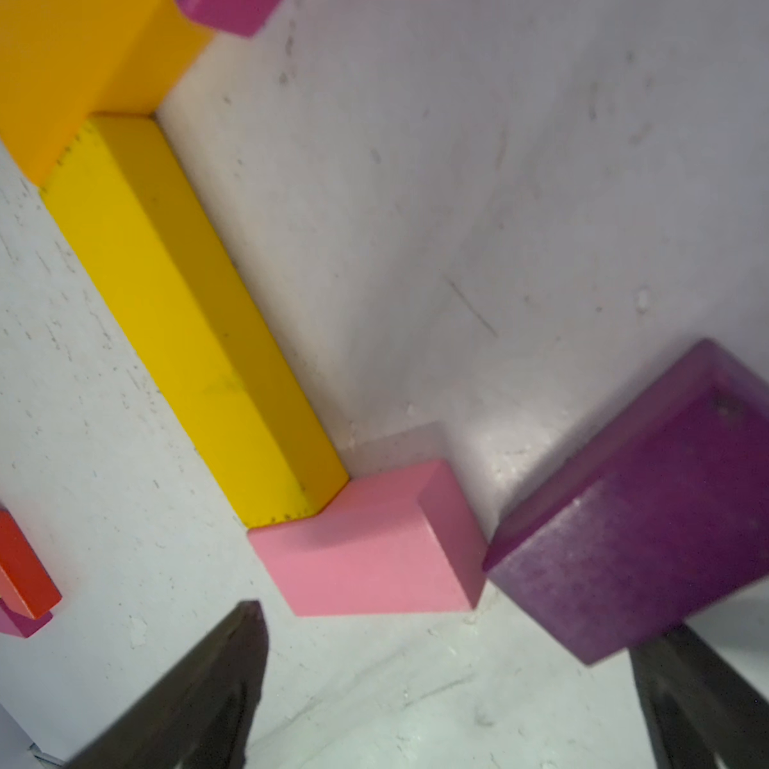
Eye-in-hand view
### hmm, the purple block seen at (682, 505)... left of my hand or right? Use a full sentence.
The lateral correction needed for the purple block seen at (682, 505) is to the right.

